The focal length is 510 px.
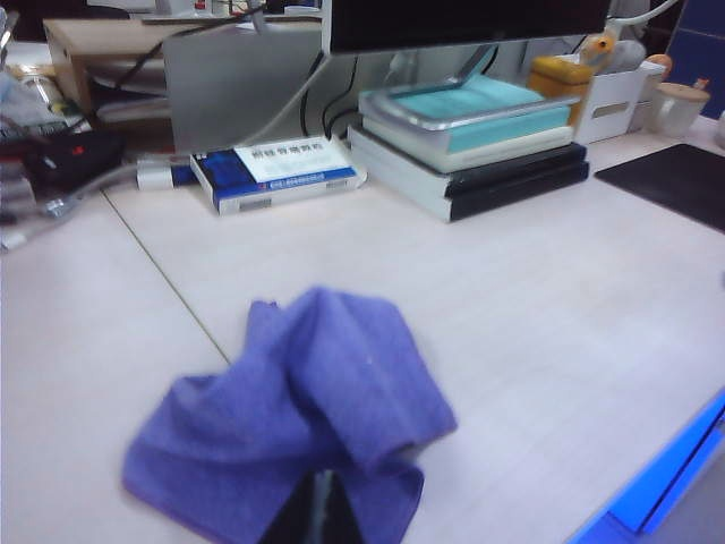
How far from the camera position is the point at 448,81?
0.780 metres

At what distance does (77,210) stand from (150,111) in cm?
17.1

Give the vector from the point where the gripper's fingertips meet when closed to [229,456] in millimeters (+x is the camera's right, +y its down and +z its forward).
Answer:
(-71, 65, 195)

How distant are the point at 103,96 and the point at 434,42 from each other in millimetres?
407

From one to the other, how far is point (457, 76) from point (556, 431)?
0.594 metres

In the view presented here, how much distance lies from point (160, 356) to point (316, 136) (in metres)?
0.460

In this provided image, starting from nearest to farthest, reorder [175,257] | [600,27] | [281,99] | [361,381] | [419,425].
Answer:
[361,381], [419,425], [175,257], [281,99], [600,27]

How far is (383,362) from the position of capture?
0.361 metres

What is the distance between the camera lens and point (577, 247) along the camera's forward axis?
1.988ft

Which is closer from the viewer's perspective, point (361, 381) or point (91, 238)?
point (361, 381)

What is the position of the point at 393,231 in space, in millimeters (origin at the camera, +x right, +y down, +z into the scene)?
(25, -48, 596)

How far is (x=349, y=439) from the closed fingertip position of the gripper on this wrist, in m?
0.198

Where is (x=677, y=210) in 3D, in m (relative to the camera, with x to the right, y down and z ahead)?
(0.423, -0.087, 0.716)

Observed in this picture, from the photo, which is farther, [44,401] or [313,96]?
[313,96]

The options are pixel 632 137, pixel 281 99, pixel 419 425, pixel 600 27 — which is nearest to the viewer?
pixel 419 425

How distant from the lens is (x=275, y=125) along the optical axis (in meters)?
0.719

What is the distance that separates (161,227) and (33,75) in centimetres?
31.5

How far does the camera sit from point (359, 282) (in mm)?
505

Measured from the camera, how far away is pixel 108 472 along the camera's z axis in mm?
315

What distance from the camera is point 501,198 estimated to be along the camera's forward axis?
672 mm

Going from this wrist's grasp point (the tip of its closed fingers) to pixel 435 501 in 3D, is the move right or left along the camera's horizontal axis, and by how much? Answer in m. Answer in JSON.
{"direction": "right", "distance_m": 0.048}

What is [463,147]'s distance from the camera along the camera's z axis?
634 millimetres

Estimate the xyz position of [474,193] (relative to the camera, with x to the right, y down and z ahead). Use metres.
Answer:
(0.126, -0.099, 0.637)

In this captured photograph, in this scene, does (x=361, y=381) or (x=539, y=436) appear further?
(x=539, y=436)

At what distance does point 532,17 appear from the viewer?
2.304ft

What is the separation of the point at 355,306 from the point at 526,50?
2.399ft

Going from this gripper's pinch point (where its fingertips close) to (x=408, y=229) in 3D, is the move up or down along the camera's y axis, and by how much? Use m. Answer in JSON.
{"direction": "up", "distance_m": 0.090}
